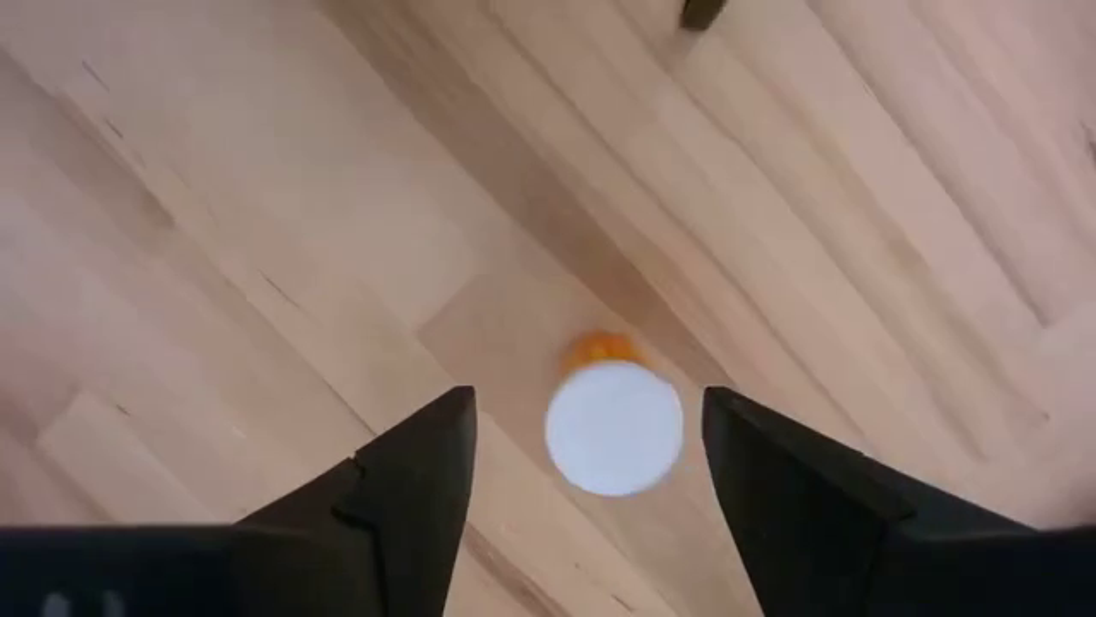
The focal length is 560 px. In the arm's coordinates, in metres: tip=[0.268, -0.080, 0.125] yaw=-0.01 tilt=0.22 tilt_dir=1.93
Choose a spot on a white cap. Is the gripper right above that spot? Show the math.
White cap: pixel (613, 420)
Where the gripper would land: (593, 308)
Gap right in the picture ≈ 0.006 m
Gap up in the picture ≈ -0.026 m
Picture right, in the arm's axes = (cos(yaw), sin(yaw)) = (cos(-0.01), sin(-0.01)) = (1.000, -0.010)
Picture up, in the arm's axes = (-sin(yaw), cos(yaw)) = (0.010, 1.000)
Move = gap right × picture right + gap up × picture up = 0.006 × (1.000, -0.010) + (-0.026) × (0.010, 1.000) = (0.006, -0.026) m
Target = tip + move = (0.268, -0.080) + (0.006, -0.026) = (0.274, -0.106) m
Distance to move = √(0.006² + (-0.026)²) = 0.027 m
Lined up (within 0.02 m)? 0.027 ≥ 0.02, so no
